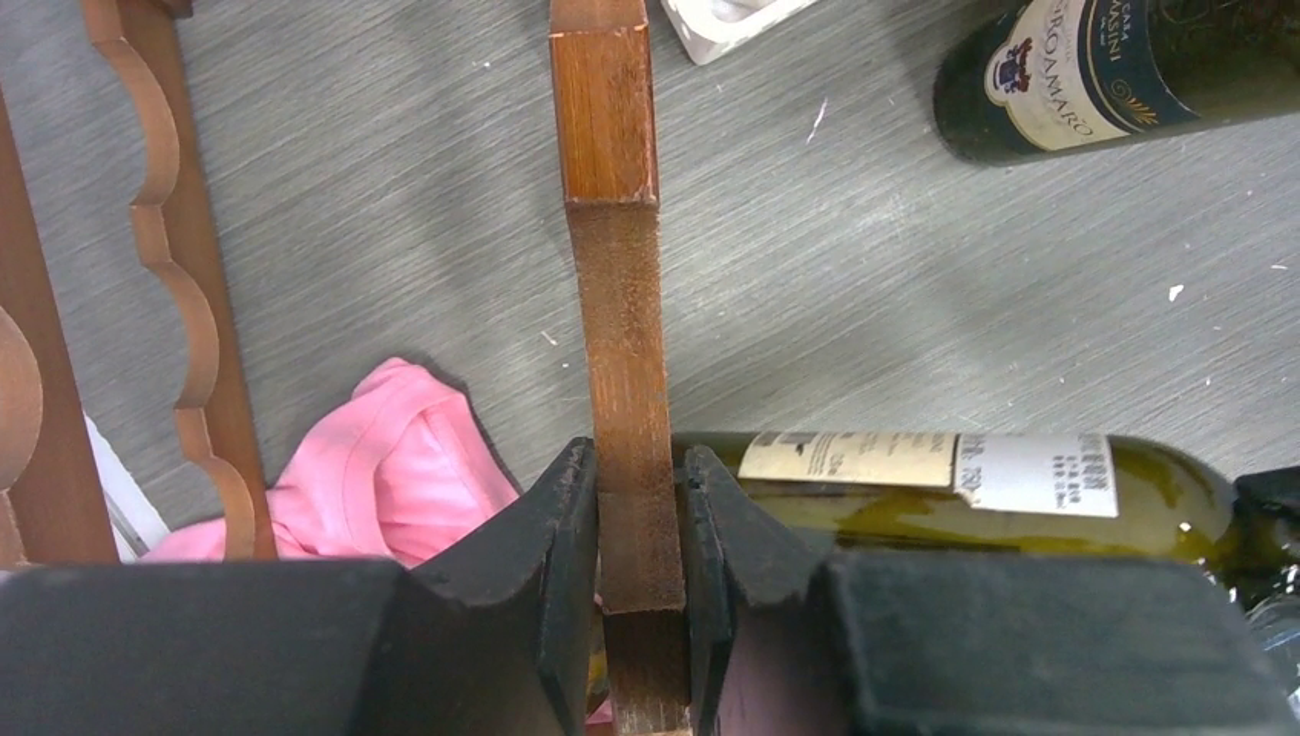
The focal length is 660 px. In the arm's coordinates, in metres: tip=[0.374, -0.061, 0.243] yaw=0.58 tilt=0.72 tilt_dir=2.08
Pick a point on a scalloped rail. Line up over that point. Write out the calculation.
Scalloped rail: pixel (201, 298)
Going straight down, the gripper lands at: (638, 451)
Gap right in the image: about -0.207 m
Gap up in the image: about 0.026 m
Image right, in the arm's axes = (cos(yaw), sin(yaw)) = (cos(0.58), sin(0.58)) = (0.836, 0.548)
Image up, in the arm's axes = (-sin(yaw), cos(yaw)) = (-0.548, 0.836)
Move = gap right * image right + gap up * image up = -0.207 * (0.836, 0.548) + 0.026 * (-0.548, 0.836) = (-0.187, -0.092) m
Target = tip + move = (0.374, -0.061) + (-0.187, -0.092) = (0.187, -0.153) m
Distance to move = sqrt((-0.187)^2 + (-0.092)^2) = 0.208 m
Lined up before the move (within 0.02 m)? 0.208 >= 0.02, so no
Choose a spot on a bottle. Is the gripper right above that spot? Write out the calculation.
Bottle: pixel (1076, 75)
Going straight down, the gripper lands at: (638, 451)
Gap right in the image: about 0.173 m
Gap up in the image: about 0.115 m
Image right, in the arm's axes = (cos(yaw), sin(yaw)) = (cos(0.58), sin(0.58)) = (0.836, 0.548)
Image up, in the arm's axes = (-sin(yaw), cos(yaw)) = (-0.548, 0.836)
Move = gap right * image right + gap up * image up = 0.173 * (0.836, 0.548) + 0.115 * (-0.548, 0.836) = (0.082, 0.191) m
Target = tip + move = (0.374, -0.061) + (0.082, 0.191) = (0.456, 0.130) m
Distance to move = sqrt(0.082^2 + 0.191^2) = 0.208 m
Lined up (within 0.02 m)? 0.208 >= 0.02, so no
